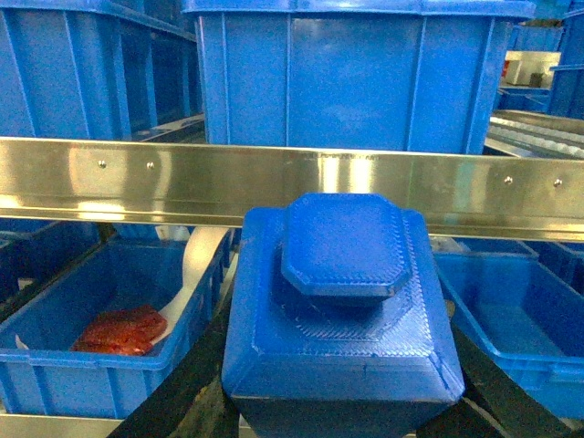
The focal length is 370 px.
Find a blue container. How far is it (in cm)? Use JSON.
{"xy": [343, 317], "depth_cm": 6.5}
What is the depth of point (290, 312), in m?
0.066
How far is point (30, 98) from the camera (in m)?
0.406
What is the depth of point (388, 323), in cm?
6.5
